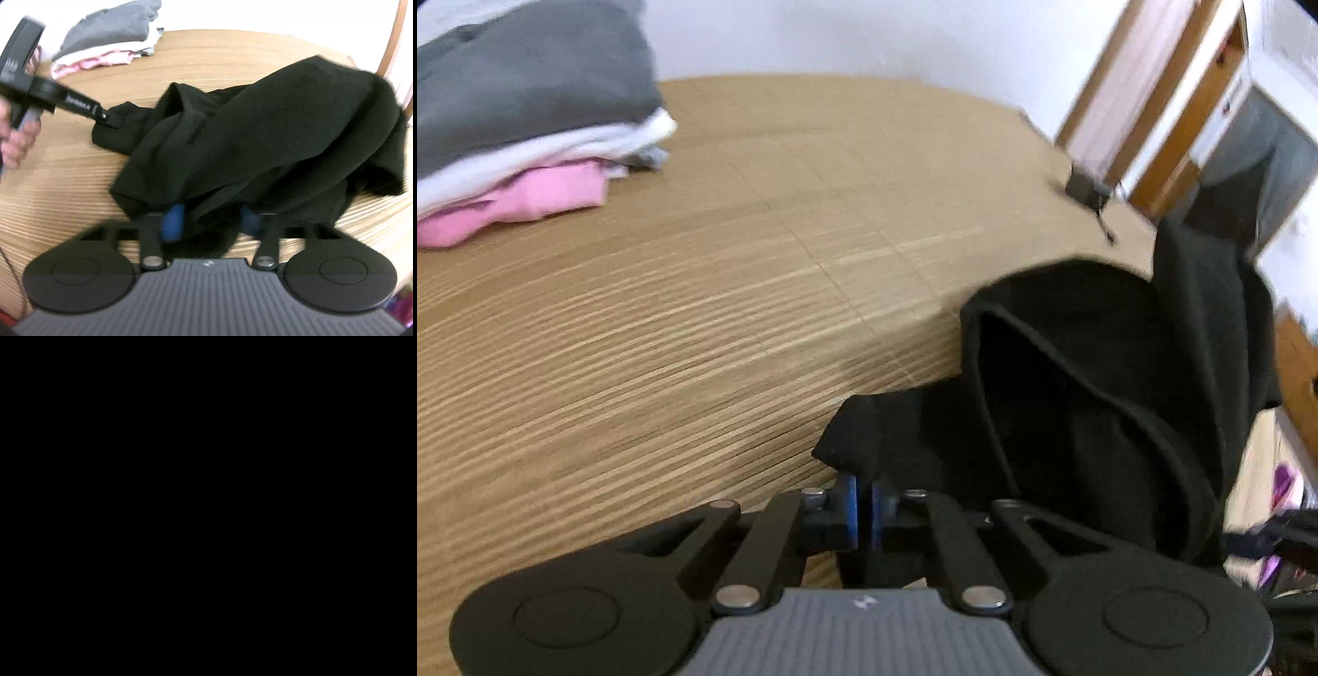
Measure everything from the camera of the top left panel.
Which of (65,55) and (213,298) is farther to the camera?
(65,55)

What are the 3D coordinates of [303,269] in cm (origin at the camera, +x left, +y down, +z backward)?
(-3.1, 3.1, -5.3)

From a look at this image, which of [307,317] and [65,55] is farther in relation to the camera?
[65,55]

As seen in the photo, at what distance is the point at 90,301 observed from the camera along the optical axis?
38mm

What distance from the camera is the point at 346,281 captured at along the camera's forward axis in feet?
0.140

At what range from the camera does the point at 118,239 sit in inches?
3.03

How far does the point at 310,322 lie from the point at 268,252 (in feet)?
0.112

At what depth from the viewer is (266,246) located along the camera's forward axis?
0.230 feet

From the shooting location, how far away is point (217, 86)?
321 mm

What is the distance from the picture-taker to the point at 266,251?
66 mm

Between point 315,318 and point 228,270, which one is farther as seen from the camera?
point 228,270

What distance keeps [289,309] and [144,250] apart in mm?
55

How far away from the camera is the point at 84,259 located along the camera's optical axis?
0.180ft

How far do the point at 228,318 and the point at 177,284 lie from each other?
0.061ft

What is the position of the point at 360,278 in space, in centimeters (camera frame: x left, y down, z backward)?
(-4.9, 3.4, -4.1)

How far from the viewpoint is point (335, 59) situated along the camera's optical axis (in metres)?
0.500

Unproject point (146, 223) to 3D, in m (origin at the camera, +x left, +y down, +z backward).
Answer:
(0.031, 0.023, -0.088)

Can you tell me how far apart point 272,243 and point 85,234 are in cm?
8.3

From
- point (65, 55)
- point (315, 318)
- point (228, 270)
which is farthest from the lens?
point (65, 55)

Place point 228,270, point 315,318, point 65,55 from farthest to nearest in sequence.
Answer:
1. point 65,55
2. point 228,270
3. point 315,318

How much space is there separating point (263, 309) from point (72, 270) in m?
0.062

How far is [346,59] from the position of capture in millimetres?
515

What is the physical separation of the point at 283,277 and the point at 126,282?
49mm
